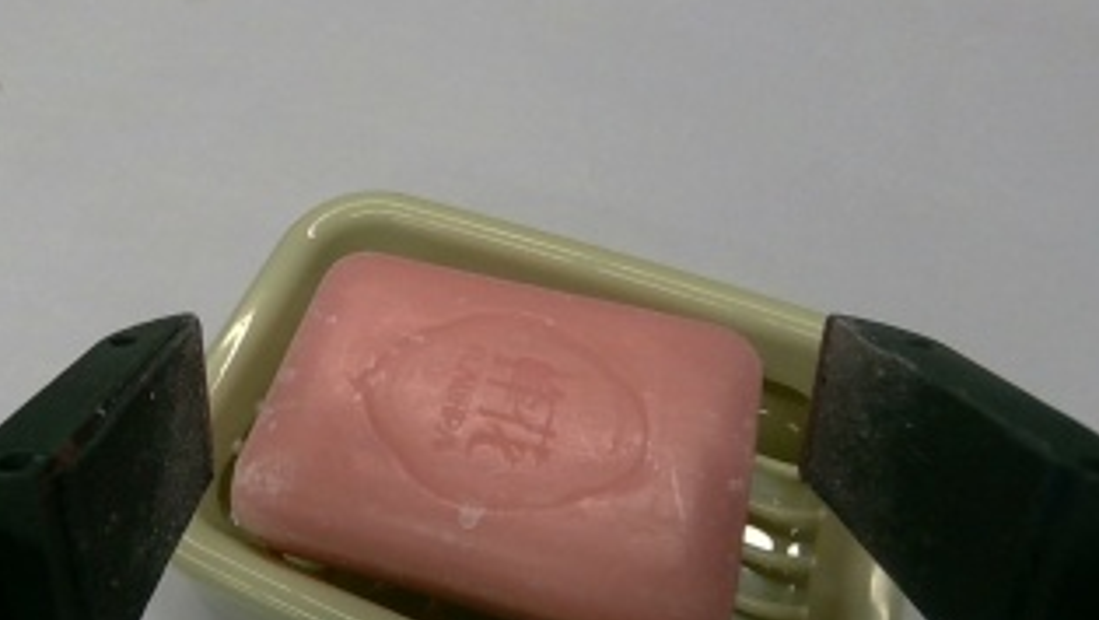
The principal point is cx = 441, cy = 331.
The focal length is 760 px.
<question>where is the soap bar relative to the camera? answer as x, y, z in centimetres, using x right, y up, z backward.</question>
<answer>(0.9, -1.8, -11.4)</answer>
